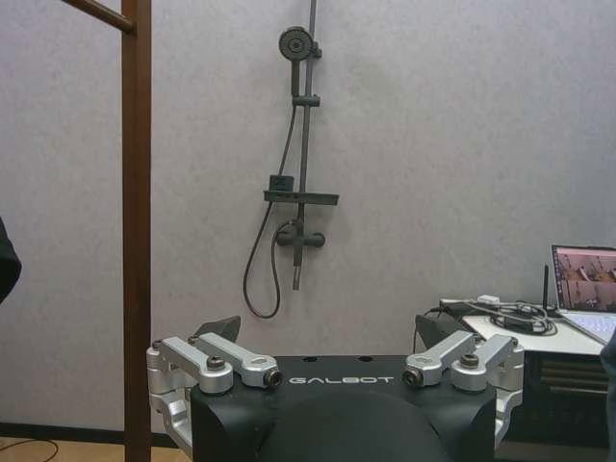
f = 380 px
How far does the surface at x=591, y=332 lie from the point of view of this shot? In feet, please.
3.7 feet.
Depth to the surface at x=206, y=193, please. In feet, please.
5.0 feet.
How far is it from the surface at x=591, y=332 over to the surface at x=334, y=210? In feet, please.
3.0 feet.
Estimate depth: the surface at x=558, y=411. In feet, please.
4.4 feet.
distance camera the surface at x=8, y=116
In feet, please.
5.0 feet.
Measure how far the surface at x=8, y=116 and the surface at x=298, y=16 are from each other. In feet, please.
4.0 feet.
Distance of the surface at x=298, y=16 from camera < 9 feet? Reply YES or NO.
YES.
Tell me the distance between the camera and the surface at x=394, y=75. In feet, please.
4.8 feet.
